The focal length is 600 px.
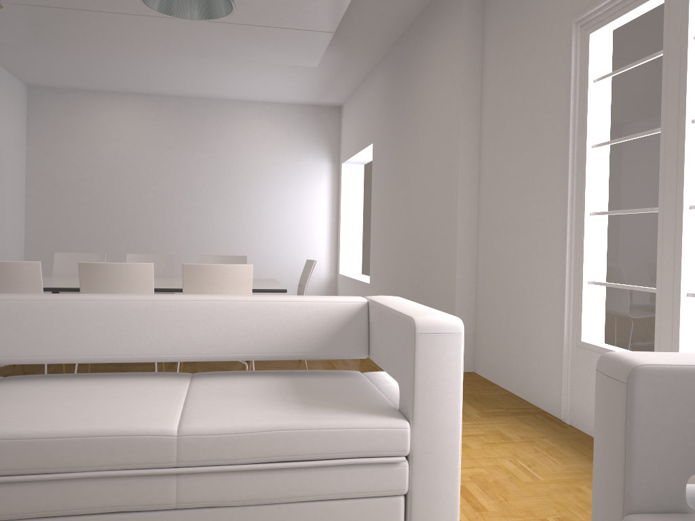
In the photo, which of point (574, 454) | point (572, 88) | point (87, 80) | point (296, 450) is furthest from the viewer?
point (87, 80)

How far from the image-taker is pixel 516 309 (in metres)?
4.43

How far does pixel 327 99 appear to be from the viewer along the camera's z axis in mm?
10226

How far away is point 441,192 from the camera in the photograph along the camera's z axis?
5539 millimetres

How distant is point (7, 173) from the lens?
899 cm

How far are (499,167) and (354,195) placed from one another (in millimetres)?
5942

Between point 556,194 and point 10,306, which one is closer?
point 10,306

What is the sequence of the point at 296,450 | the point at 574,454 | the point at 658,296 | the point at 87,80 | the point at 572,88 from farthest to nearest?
the point at 87,80
the point at 572,88
the point at 574,454
the point at 658,296
the point at 296,450

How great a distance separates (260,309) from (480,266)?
295cm

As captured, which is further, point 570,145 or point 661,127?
point 570,145

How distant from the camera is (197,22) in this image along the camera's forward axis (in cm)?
622

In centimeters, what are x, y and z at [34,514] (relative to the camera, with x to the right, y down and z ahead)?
(-93, 79, 178)

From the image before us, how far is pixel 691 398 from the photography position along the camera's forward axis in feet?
4.55

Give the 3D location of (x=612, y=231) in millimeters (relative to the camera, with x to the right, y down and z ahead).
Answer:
(1506, -92, 3420)

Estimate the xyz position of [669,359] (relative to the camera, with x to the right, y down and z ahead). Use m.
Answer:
(0.77, 0.27, 1.44)

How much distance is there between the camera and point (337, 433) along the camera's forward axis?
194 cm

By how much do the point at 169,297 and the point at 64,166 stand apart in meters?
8.53

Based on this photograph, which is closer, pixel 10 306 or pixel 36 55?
pixel 10 306

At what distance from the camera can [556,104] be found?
12.9 ft

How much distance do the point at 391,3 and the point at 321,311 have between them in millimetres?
4454

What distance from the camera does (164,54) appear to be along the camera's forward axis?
24.1 feet

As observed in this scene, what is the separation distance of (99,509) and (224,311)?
0.90m

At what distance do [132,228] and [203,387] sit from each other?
27.6ft
